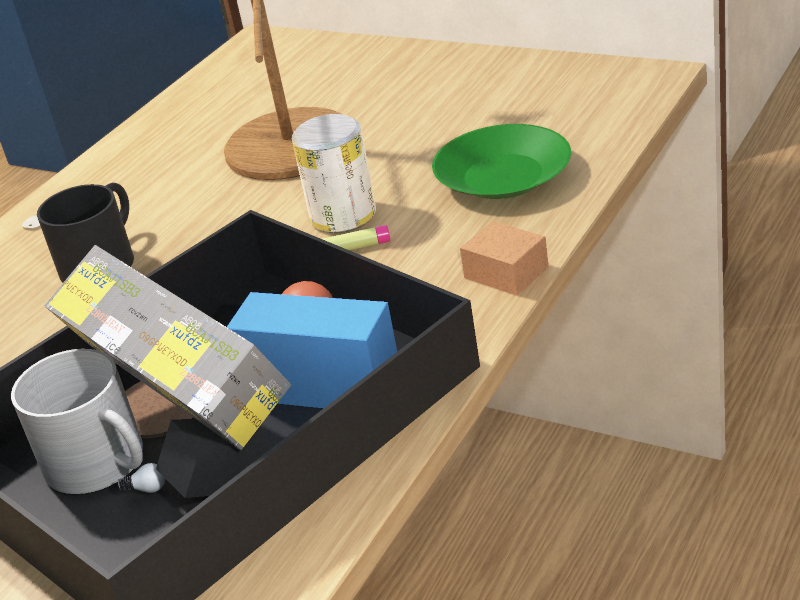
In terms of distance to the camera, between the can seen at (334, 173) and the mug seen at (81, 433) the larger belongs to the can.
The distance between the camera and the box seen at (317, 341) comes out to 114.2 cm.
Seen from the camera, the surface at (458, 190) lies at a depth of 142.2 cm.
Along the camera's viewing axis, the surface at (275, 258) is 136.2 cm out.
The distance from the camera to the surface at (411, 331) is 125.3 cm.
The surface at (102, 561) sits 107.4 cm from the camera.
